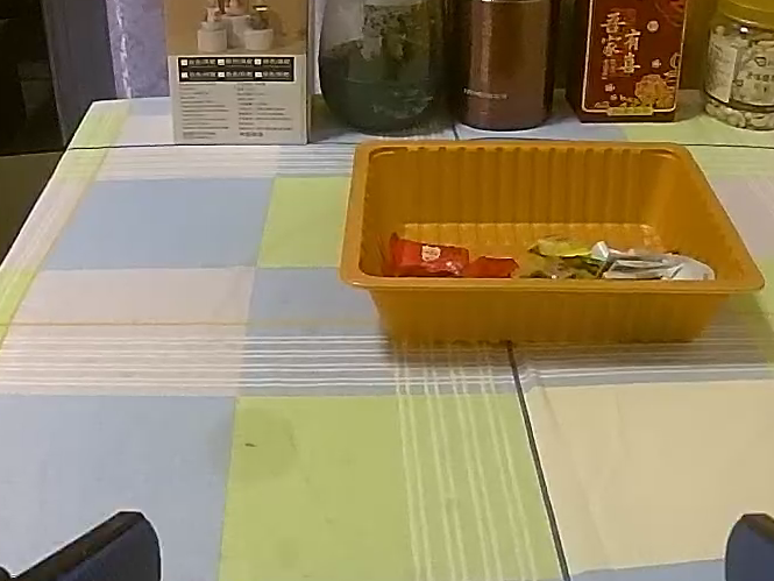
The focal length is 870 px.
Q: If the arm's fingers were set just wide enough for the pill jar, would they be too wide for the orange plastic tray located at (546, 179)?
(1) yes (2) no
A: 2
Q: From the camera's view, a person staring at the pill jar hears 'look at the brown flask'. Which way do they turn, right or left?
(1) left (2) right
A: 1
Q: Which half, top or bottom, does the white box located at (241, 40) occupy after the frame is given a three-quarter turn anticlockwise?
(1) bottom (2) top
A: 2
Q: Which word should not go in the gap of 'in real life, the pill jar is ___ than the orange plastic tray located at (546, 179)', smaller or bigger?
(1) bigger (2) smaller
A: 1
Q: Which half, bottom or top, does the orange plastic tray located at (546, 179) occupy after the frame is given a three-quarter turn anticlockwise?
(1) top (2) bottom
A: 2
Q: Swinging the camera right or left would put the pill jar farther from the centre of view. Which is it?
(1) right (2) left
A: 2
